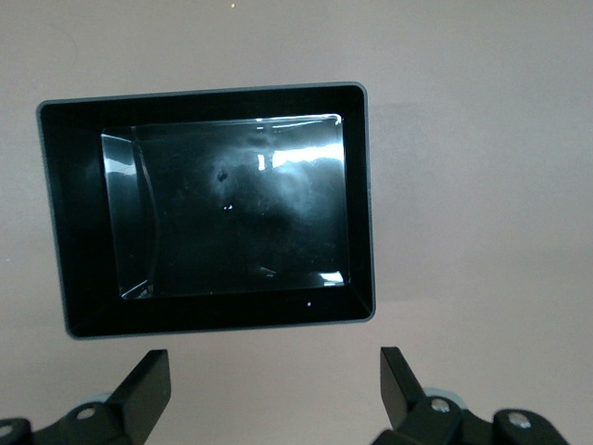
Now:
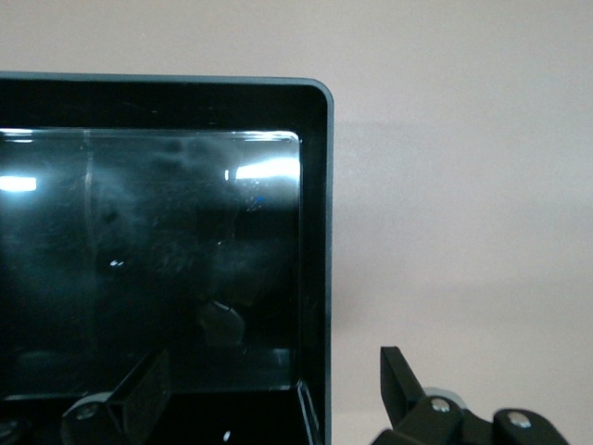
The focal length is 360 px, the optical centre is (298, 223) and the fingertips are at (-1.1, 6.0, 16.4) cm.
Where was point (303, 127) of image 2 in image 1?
[345, 110]
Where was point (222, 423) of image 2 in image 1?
[305, 298]
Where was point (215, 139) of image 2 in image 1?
[286, 122]
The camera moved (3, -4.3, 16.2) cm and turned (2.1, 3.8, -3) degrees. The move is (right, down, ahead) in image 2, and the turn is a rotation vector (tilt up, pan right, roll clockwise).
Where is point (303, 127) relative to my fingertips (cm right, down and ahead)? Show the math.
Same point in image 1: (345, 110)
Lens distortion: small
Without the rotation = (345, 110) rotated by (-2.1, -3.8, 3) degrees = (326, 127)
Parallax in x = 326 - 303 = 23 px
Pixels from centre = 326 - 298 = 28 px
Depth = (focal length * move right - pixels from centre * move ahead) / parallax = (360 * 3 - 28 * 16.2) / 23 = (1080 - 453.6) / 23 = 626.4 / 23 = 27.2 cm
Right of the camera = (x - centre x) * depth / focal length = (303 - 298) * 27.2 / 360 = 0.4 cm
Down from the camera = (y - centre y) * depth / focal length = (127 - 223) * 27.2 / 360 = -7.3 cm
Offset = (right, down, depth) - fingertips = (0.4, -7.3, 27.2) - (-1.1, 6.0, 16.4) = (1.5, -13.3, 10.8) cm
Between the fingers? no
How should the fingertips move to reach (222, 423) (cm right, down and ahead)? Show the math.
Same point in image 1: (305, 298)
Lens distortion: small
Without the rotation = (305, 298) rotated by (-2.1, -3.8, 3) degrees = (277, 312)
Parallax in y = 312 - 423 = -111 px
Pixels from centre = 312 - 223 = 89 px
Depth = (focal length * move down - pixels from centre * move ahead) / parallax = (360 * (-4.3) - 89 * 16.2) / (-111) = (-1548 - 1441.8) / (-111) = -2989.8 / (-111) = 26.9 cm
Right of the camera ~ -5.7 cm
Down from the camera ~ 15.1 cm
Offset = (right, down, depth) - fingertips = (-5.7, 15.1, 26.9) - (-1.1, 6.0, 16.4) = (-4.6, 9.1, 10.5) cm
Between the fingers? no
